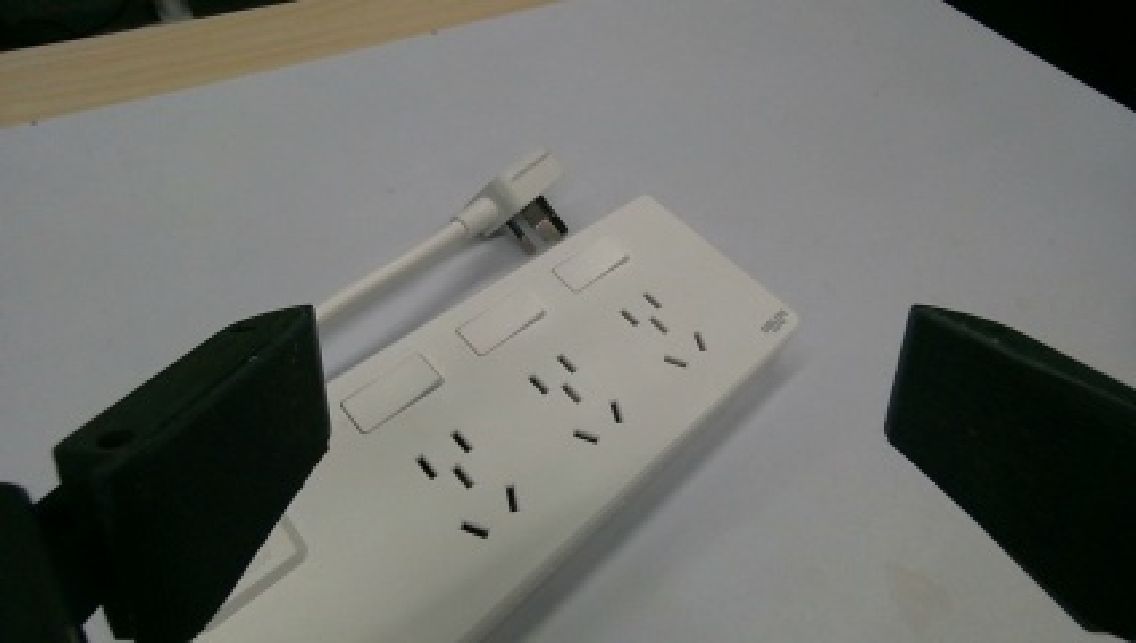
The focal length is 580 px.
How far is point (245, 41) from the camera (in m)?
0.323
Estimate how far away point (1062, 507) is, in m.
0.068
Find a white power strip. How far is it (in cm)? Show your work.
Pixel: (510, 419)
Opposite edges: (379, 355), (569, 547)
Span in pixels = √((569 − 379)² + (547 − 355)²) = 270 px
Physical span ≈ 8.4 cm
Depth = focal length × physical span / span in pixels = 580 × 8.4 / 270 = 18.0 cm
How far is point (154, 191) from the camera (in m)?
0.248
